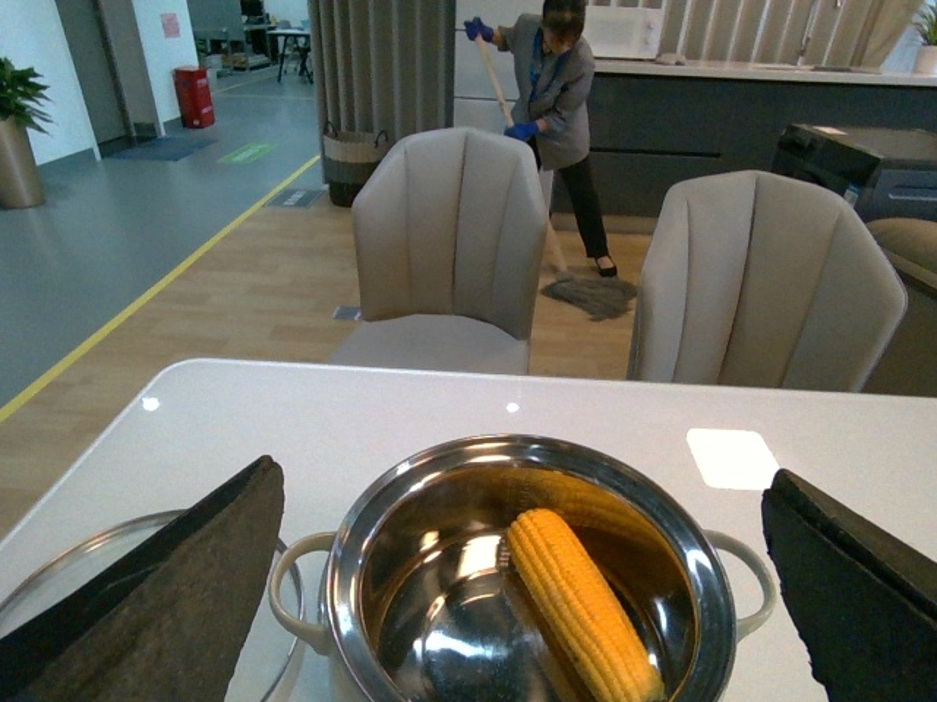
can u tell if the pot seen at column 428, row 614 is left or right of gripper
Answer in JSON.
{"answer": "left"}
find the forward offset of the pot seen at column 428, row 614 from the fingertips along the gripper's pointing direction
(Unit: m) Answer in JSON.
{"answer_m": 0.202}
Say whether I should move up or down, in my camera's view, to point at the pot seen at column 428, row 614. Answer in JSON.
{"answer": "down"}
